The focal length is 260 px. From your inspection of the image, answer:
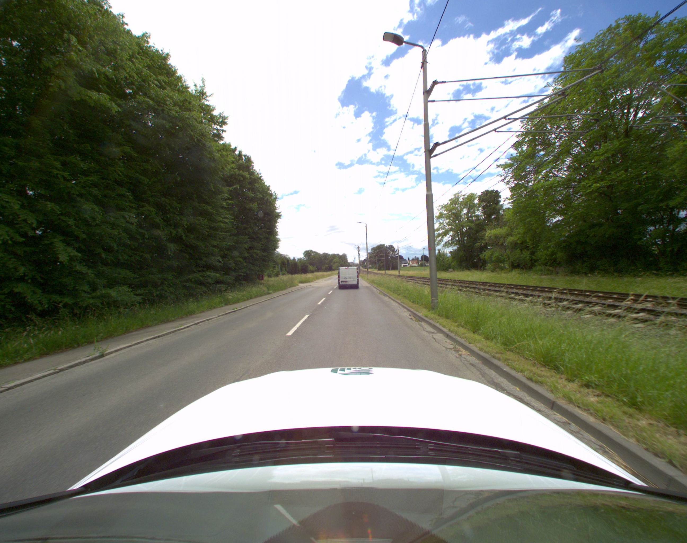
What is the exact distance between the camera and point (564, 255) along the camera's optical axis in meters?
25.1

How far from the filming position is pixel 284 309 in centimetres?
1142

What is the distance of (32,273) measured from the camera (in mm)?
7177

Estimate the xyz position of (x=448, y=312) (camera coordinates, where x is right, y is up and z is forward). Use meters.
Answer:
(2.92, -1.21, 7.48)

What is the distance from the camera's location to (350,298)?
14.8 m

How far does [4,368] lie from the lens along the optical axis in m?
5.26

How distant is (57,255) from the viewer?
312 inches

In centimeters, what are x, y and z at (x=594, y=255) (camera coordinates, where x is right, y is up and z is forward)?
(2122, 125, 2214)

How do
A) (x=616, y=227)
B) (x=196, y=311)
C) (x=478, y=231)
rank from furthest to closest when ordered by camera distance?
(x=478, y=231), (x=616, y=227), (x=196, y=311)

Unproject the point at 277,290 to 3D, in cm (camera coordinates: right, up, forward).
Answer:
(-666, -192, 2398)

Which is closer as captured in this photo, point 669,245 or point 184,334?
point 184,334

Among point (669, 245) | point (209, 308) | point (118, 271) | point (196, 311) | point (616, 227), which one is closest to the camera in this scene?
point (118, 271)

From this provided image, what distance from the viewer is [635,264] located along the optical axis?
64.4 ft

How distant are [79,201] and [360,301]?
11071 mm

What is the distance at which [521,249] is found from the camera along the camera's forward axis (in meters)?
30.5

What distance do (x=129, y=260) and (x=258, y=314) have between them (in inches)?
248

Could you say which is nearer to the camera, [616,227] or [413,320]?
[413,320]

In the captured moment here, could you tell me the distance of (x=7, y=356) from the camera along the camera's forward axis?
5382 millimetres

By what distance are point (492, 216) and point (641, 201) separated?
31.0 metres

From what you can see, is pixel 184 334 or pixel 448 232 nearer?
pixel 184 334

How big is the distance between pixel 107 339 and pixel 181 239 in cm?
717

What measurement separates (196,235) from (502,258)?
35771mm

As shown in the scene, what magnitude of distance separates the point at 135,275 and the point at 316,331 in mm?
9749
